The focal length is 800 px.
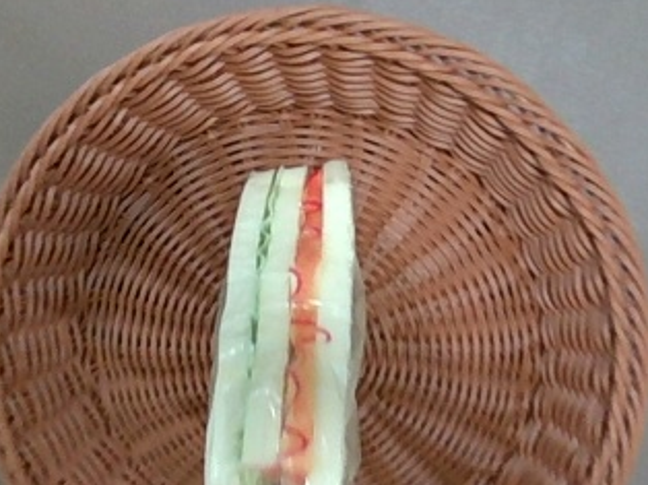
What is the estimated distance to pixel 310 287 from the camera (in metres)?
0.31

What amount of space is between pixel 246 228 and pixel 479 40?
139 mm

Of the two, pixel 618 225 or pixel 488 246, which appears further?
pixel 488 246

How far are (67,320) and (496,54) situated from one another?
23.6 cm

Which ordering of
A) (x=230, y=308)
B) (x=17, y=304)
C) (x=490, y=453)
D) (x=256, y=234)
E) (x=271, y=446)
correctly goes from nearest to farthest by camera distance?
1. (x=271, y=446)
2. (x=230, y=308)
3. (x=256, y=234)
4. (x=17, y=304)
5. (x=490, y=453)

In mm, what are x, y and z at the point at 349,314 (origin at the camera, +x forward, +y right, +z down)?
(303, 10, 28)

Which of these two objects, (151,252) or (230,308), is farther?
(151,252)

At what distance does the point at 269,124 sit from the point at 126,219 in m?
0.08

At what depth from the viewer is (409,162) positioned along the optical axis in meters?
0.36

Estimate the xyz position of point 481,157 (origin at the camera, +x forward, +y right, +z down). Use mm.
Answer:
(349, 68, -36)

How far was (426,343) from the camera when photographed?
37.0cm

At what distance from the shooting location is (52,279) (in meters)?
0.37

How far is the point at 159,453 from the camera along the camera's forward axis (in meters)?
0.39

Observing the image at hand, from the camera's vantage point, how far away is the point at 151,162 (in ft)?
1.22

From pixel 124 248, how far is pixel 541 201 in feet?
0.63

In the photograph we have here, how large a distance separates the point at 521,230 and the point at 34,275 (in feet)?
0.72

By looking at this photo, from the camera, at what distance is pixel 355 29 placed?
0.32 metres

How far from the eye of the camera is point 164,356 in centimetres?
38.2

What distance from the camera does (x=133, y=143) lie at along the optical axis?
0.36 metres

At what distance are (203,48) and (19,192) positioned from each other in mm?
98

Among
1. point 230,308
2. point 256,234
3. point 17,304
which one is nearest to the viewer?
point 230,308

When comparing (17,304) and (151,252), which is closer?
(17,304)

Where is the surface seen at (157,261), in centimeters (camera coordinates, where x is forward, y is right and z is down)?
(37.8, -7.9, 0.9)
